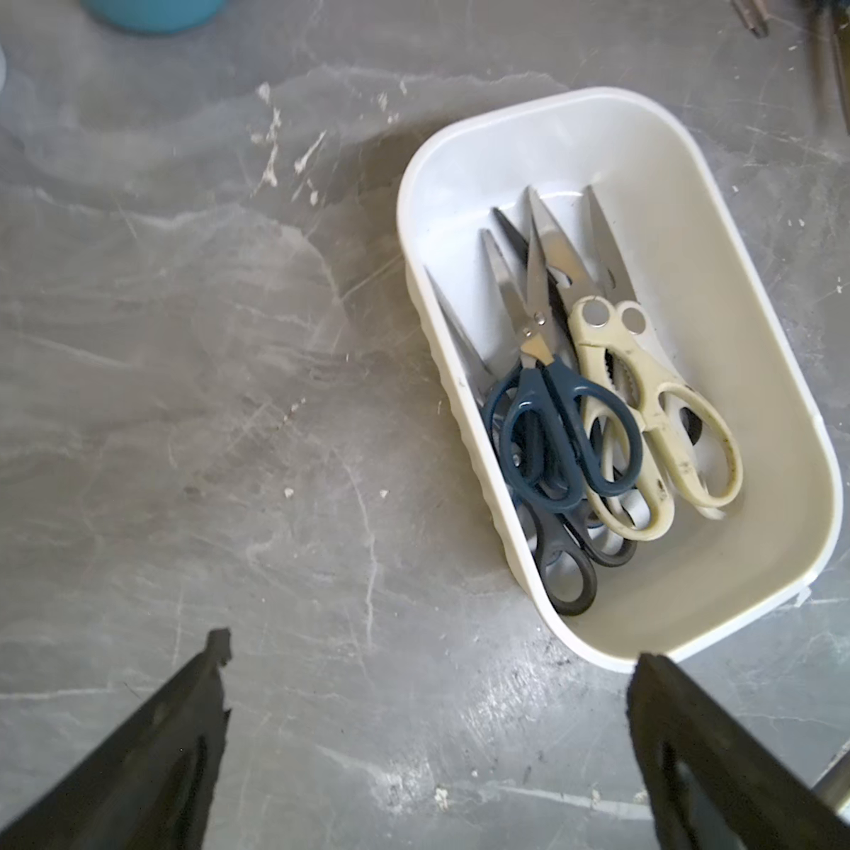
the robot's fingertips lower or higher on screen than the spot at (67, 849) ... Higher.
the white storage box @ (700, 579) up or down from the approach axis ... Down.
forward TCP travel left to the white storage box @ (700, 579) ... 11.4 cm.
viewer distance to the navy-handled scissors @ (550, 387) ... 24.5 cm.
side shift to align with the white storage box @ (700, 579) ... Right by 13.8 cm.
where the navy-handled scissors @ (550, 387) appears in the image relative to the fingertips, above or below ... Above.
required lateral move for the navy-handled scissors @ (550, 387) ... Right.
